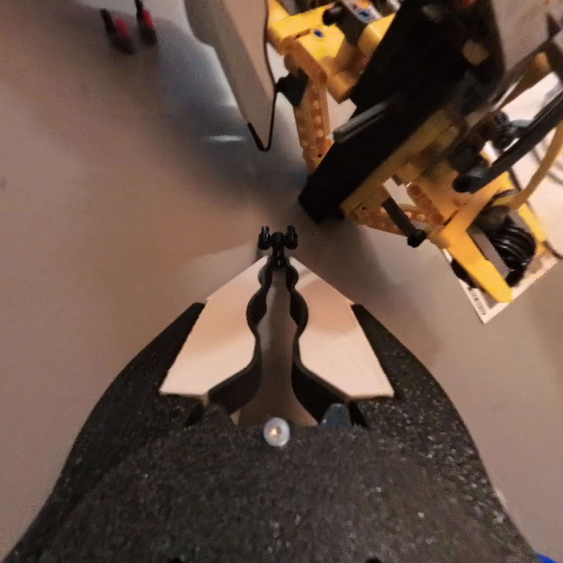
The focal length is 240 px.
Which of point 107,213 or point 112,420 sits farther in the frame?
point 107,213

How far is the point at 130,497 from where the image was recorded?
4.3cm

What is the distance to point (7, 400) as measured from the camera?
4.25 inches

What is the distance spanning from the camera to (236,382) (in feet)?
0.219

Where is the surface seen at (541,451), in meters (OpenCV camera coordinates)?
(0.205, 0.134, 0.186)

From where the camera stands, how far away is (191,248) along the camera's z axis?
14.4 cm

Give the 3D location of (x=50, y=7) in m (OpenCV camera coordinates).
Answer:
(-0.145, -0.172, 0.148)

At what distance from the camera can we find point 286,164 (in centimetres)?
17.4

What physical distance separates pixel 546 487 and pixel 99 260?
0.351 metres

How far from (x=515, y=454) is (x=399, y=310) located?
0.142 meters

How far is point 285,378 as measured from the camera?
144 mm

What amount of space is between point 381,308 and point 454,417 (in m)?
0.119

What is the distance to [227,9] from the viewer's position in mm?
88

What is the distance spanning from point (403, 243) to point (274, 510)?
0.192 meters

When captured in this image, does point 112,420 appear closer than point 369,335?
Yes

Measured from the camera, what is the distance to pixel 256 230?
0.158 meters

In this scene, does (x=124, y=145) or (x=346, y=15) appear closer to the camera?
(x=346, y=15)

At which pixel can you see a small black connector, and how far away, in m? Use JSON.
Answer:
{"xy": [277, 239], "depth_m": 0.145}
